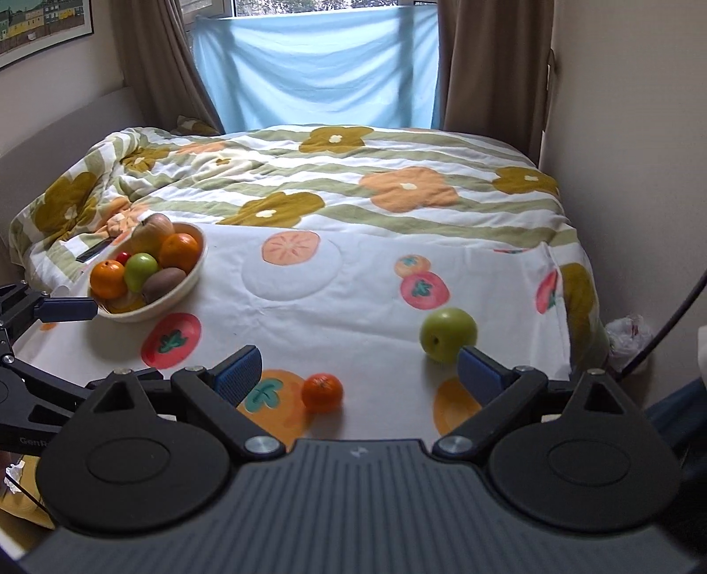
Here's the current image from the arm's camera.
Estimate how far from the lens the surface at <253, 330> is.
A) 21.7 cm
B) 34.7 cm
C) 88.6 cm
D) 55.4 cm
B) 34.7 cm
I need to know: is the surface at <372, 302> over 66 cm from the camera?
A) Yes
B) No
B) No
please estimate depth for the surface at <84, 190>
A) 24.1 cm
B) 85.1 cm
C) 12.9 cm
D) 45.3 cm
B) 85.1 cm
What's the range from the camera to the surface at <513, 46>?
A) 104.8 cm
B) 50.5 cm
A) 104.8 cm
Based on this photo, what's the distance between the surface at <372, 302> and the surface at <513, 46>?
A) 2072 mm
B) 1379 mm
B) 1379 mm
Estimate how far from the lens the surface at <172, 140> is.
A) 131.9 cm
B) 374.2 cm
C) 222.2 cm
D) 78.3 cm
A) 131.9 cm
